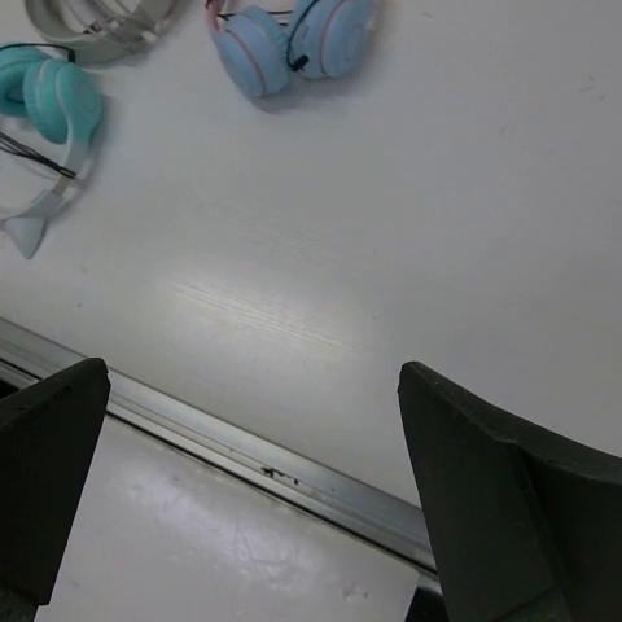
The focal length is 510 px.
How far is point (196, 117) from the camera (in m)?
0.553
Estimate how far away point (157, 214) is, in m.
0.538
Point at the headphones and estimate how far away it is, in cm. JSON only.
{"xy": [324, 39], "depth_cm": 45.9}
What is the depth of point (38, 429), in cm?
10.6
